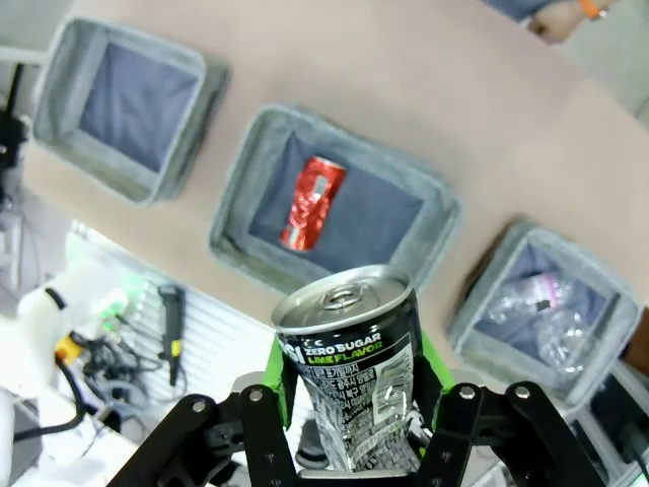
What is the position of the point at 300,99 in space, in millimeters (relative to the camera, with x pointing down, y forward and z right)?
(-215, 487, -27)

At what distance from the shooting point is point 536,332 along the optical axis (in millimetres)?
519

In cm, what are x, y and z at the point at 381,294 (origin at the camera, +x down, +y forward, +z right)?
(1.2, 11.2, 1.9)

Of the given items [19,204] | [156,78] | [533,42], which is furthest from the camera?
[19,204]

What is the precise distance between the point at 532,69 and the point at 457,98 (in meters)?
0.13

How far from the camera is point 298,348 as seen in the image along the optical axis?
0.358 feet

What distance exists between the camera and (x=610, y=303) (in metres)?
0.48

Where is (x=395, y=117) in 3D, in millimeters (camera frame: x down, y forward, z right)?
(-187, 476, 103)

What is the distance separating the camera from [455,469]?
7.3 cm

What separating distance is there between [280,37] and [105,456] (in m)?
1.07

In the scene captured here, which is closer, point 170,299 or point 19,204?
point 170,299

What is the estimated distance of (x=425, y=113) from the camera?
18.47 inches

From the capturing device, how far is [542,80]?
0.43 meters

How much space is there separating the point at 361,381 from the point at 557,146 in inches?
20.33

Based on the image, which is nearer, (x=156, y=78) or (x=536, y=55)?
(x=536, y=55)

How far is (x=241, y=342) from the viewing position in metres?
0.76

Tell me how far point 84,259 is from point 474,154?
762 mm

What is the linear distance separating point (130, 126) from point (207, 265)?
26.3 centimetres

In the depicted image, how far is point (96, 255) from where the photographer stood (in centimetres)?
72.2

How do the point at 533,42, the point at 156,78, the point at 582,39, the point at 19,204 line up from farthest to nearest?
the point at 19,204 → the point at 582,39 → the point at 156,78 → the point at 533,42

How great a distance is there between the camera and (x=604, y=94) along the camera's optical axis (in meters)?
0.41

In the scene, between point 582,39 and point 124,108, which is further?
point 582,39

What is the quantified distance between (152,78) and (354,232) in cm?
39.6
